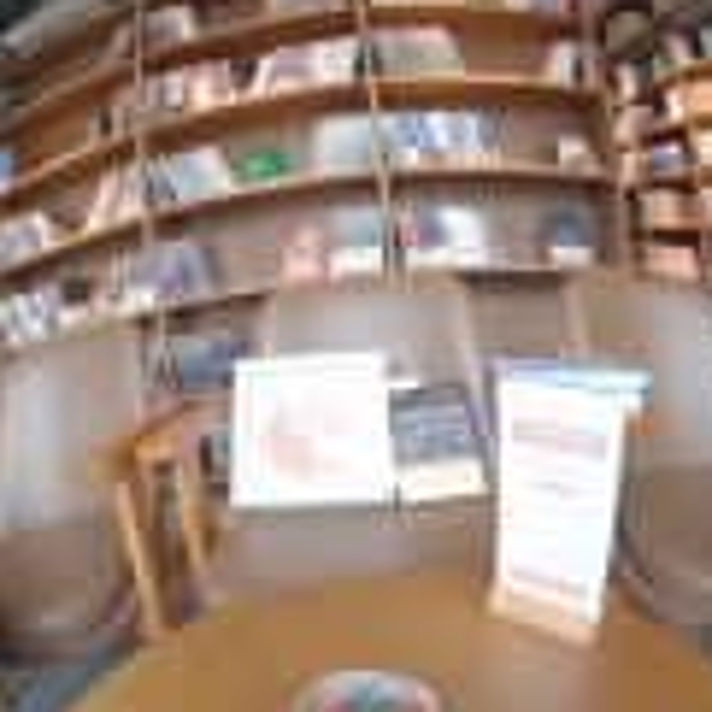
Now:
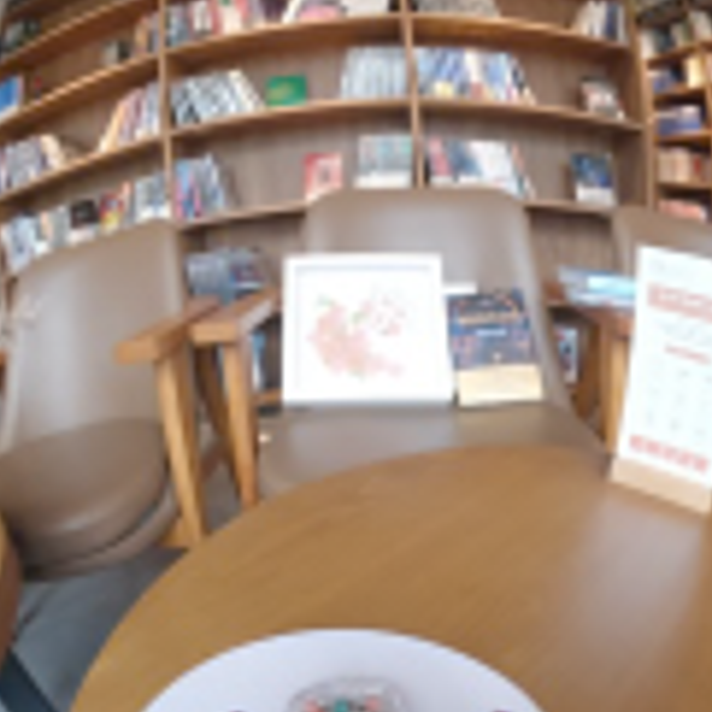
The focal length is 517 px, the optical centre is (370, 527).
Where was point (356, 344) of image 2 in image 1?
[302, 445]
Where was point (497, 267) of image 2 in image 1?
[443, 358]
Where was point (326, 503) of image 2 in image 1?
[221, 635]
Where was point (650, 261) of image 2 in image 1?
[510, 396]
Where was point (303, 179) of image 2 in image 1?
[281, 256]
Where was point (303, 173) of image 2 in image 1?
[281, 249]
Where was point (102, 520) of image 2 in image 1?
[71, 618]
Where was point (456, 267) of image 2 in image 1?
[402, 360]
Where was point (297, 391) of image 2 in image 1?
[246, 495]
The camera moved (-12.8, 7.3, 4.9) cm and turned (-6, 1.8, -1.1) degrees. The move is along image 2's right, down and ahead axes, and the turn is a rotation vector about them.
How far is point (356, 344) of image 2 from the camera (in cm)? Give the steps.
Match in image 1: (302, 445)
Lens distortion: too large to triangulate
Depth ≈ 89.3 cm
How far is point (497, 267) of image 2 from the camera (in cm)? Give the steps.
Match in image 1: (443, 358)
Lens distortion: too large to triangulate
Depth ≈ 90.3 cm
